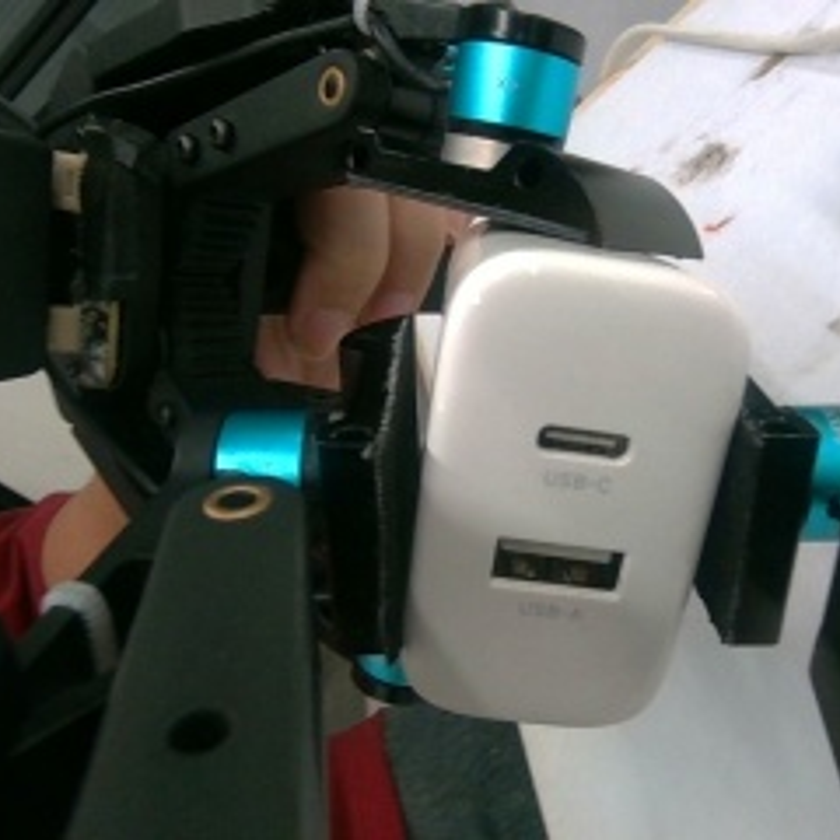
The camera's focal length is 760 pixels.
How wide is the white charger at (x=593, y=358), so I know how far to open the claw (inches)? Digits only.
1.3
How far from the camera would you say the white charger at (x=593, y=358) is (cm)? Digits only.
8.2
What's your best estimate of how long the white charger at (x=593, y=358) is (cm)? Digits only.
5.7
